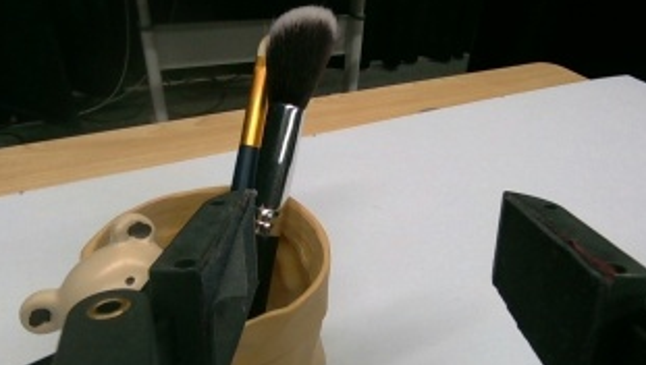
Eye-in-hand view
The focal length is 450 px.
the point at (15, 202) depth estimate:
27.2 centimetres
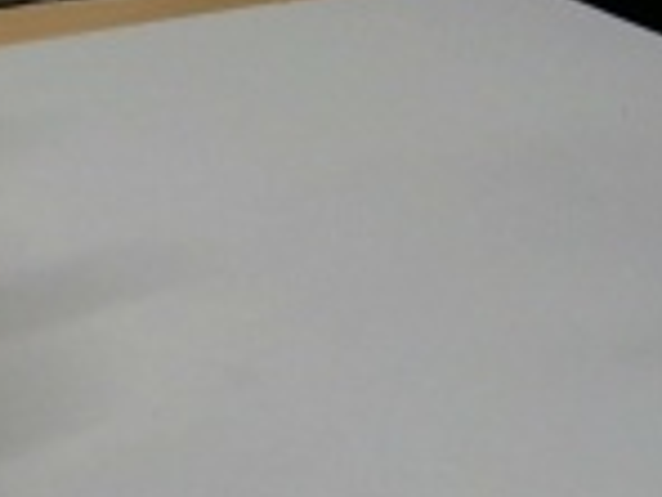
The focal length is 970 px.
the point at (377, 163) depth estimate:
40.6 centimetres
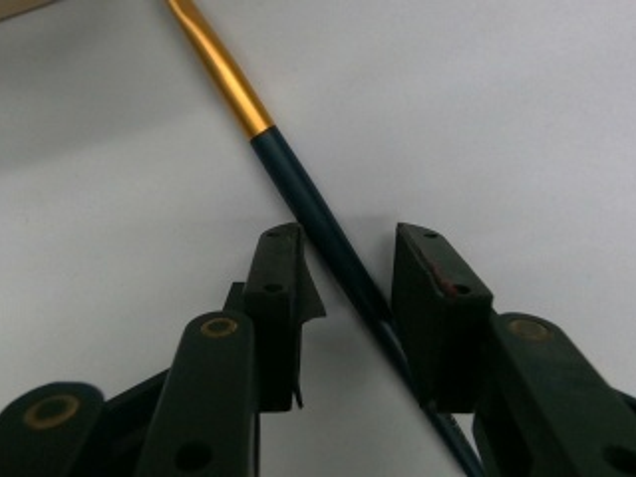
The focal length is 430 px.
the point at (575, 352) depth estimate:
6.4 centimetres
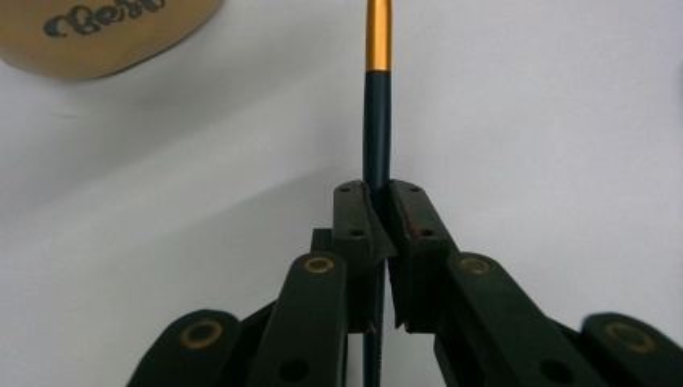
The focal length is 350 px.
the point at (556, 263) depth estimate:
13.4 centimetres
